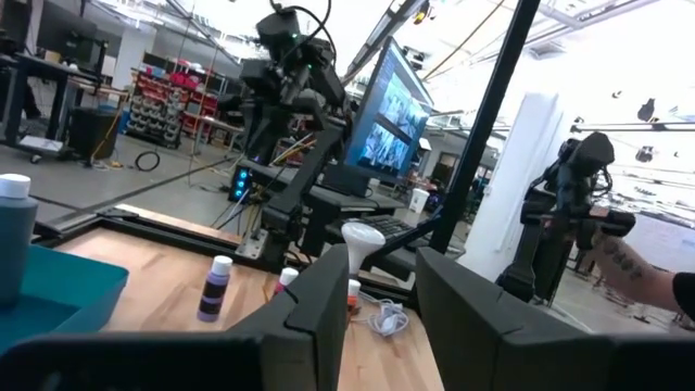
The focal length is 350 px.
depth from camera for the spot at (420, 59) 507.1 cm
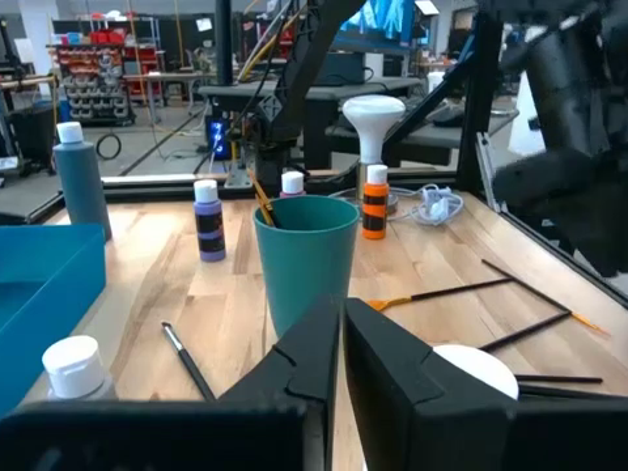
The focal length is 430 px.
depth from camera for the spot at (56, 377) 20.9 cm
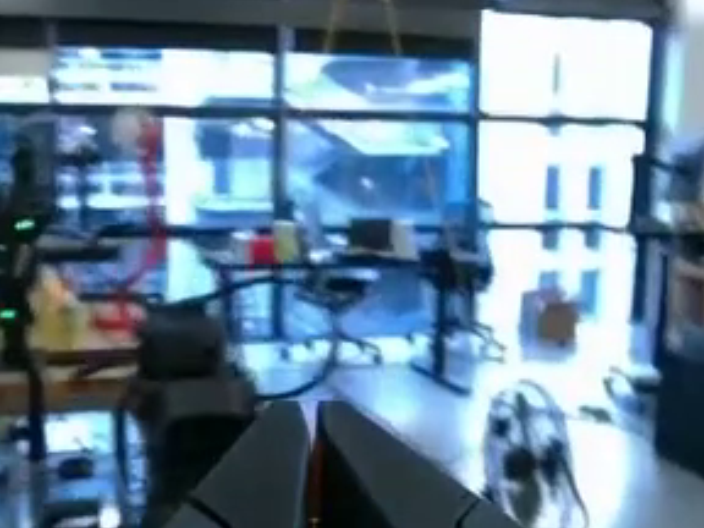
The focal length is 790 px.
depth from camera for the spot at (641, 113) 513.8 cm
